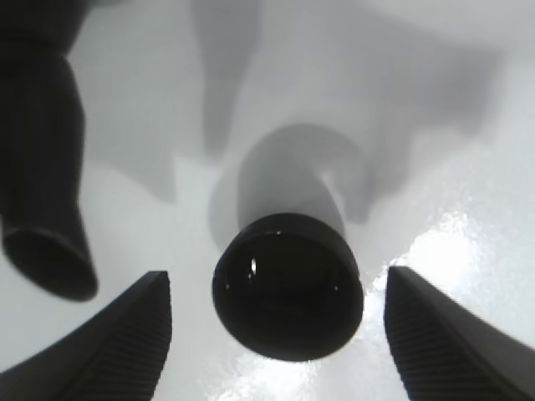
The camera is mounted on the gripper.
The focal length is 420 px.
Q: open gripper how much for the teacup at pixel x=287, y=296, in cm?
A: 5.2 cm
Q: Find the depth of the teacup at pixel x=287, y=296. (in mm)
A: 173 mm
